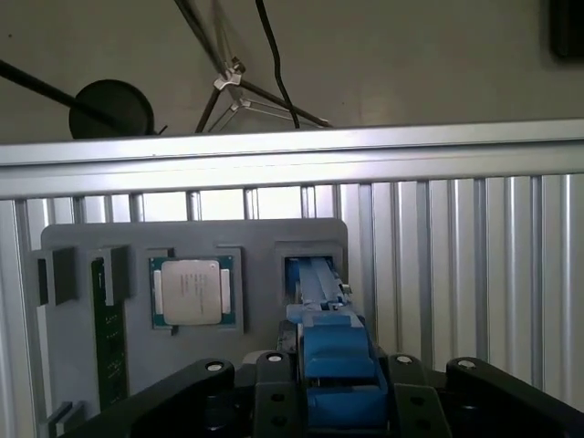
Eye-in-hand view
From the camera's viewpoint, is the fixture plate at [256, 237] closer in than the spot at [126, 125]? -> Yep
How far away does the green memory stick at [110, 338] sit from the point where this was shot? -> 23.3 cm
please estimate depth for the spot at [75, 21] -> 106.1 cm
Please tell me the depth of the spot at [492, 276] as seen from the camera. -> 26.1 cm
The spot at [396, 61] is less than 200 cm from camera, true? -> Yep
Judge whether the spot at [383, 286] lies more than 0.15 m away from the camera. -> Yep
